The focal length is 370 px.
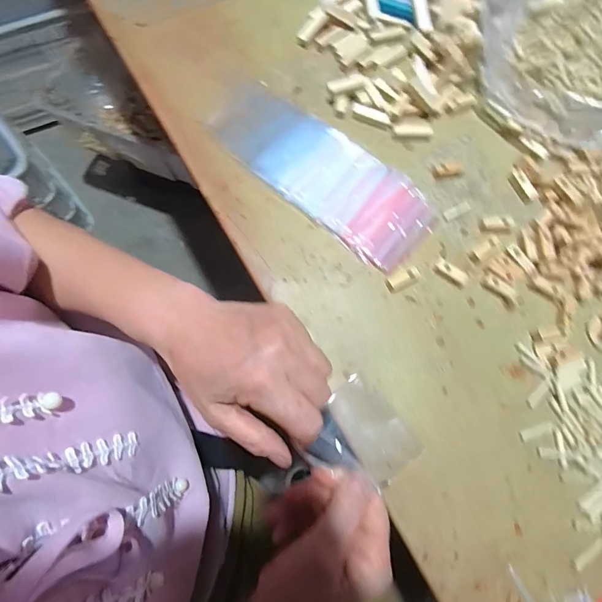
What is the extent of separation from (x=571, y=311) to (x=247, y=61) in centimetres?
42.0

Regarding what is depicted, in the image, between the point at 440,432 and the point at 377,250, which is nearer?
the point at 440,432

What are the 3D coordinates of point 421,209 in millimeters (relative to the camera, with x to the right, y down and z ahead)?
(117, -89, 365)

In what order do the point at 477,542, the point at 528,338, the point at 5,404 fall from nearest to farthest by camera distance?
the point at 5,404, the point at 477,542, the point at 528,338

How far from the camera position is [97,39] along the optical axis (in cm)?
96.0

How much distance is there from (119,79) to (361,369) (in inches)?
43.24

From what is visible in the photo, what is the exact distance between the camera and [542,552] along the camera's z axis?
296 mm

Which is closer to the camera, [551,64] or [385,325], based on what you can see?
[385,325]

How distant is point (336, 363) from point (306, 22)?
1.260ft

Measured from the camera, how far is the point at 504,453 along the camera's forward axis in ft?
1.044

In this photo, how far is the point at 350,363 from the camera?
329mm

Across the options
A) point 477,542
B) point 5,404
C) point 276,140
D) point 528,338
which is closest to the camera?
point 5,404

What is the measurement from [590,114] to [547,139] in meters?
0.048

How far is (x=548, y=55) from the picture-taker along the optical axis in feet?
1.355

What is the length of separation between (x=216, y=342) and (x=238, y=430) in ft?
0.197

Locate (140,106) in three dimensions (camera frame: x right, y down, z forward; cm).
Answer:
(-41.3, -50.0, 96.6)

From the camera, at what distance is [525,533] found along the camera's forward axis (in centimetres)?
30.1

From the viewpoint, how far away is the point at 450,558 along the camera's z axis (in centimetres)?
29.1

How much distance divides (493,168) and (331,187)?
0.175 m

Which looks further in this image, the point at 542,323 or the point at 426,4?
the point at 426,4

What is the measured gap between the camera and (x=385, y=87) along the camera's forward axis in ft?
1.312

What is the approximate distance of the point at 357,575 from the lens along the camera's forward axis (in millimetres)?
222

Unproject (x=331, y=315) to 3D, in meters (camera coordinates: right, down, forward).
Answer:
(0.028, 0.013, 0.341)
